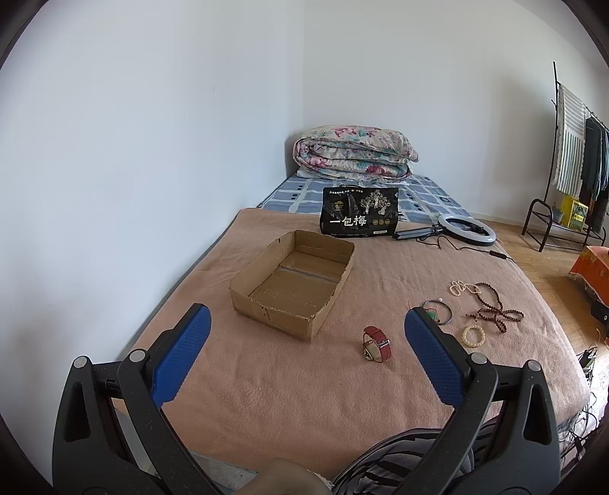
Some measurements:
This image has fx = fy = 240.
Looking at the red-strapped watch and the black snack bag at (352, 210), the one that is larger in real life is the black snack bag.
Toward the black snack bag at (352, 210), the cardboard box at (290, 286) needs a camera-frame move of 16.8 centimeters right, 18.3 centimeters up and 18.4 centimeters forward.
For the black snack bag at (352, 210) versus the red-strapped watch in the camera frame, the vertical direction is up.
the depth move for the cardboard box at (290, 286) to reach the red-strapped watch, relative to the camera, is closer
